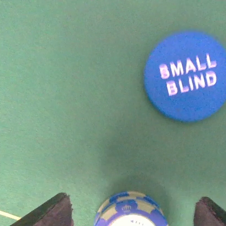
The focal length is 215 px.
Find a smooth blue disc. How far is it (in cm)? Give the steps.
Location: (188, 75)
Endpoints: (188, 32), (188, 121)
Apparent size = 121 − 32 = 89 px
Physical size ≈ 4.9 cm
Distance from the camera = focal length × physical size ÷ apparent size = 215 × 4.9 ÷ 89 = 11.8 cm
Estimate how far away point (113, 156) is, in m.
0.121
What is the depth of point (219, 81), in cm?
11.7
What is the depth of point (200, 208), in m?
0.089
